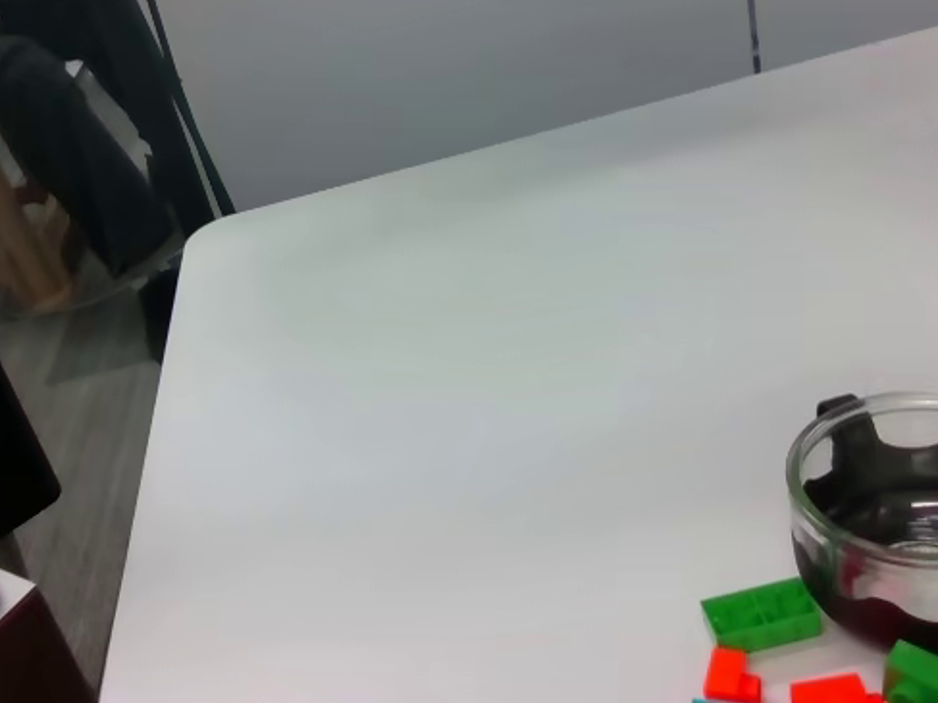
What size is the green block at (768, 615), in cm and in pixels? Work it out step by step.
Physical span: about 3.1 cm
Endpoints: (713, 629), (814, 605)
Apparent span = sqrt((814 - 713)^2 + (629 - 605)^2) = 104 px
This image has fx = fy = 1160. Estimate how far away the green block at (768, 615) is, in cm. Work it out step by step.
Depth = focal length * physical span / apparent span = 1160 * 3.1 / 104 = 34.6 cm
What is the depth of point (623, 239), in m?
0.564
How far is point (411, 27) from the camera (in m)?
0.794
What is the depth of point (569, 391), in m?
0.476
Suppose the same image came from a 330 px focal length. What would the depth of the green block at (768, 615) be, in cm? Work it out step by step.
Depth = focal length * physical span / apparent span = 330 * 3.1 / 104 = 9.8 cm
